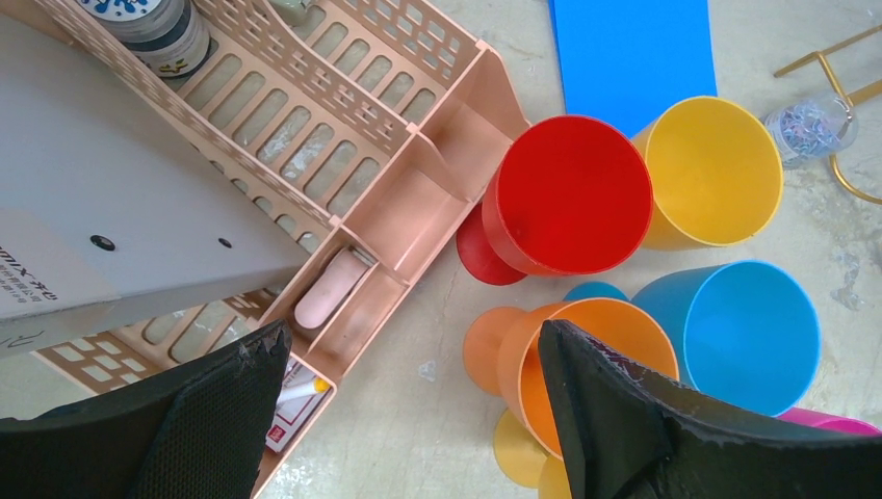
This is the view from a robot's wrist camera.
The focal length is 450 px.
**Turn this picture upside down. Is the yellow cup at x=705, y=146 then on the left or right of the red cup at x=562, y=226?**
Left

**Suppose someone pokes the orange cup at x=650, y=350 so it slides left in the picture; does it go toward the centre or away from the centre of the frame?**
Toward the centre

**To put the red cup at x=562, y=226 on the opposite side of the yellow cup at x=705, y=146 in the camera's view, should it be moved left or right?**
Right

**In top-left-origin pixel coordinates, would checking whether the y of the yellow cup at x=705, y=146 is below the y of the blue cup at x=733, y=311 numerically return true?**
Yes

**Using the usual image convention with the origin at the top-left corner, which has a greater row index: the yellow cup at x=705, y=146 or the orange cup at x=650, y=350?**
The orange cup

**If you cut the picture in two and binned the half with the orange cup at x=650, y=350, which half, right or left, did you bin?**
Right

